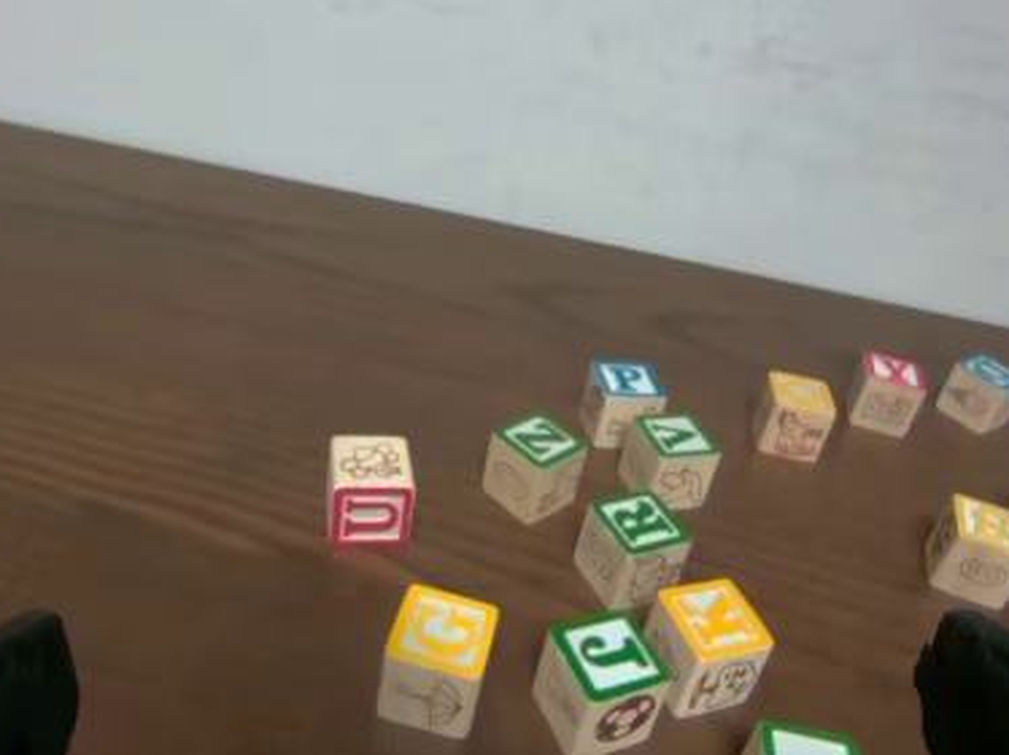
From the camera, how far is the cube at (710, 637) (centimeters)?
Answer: 28.4
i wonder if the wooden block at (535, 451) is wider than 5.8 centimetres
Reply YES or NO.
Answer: NO
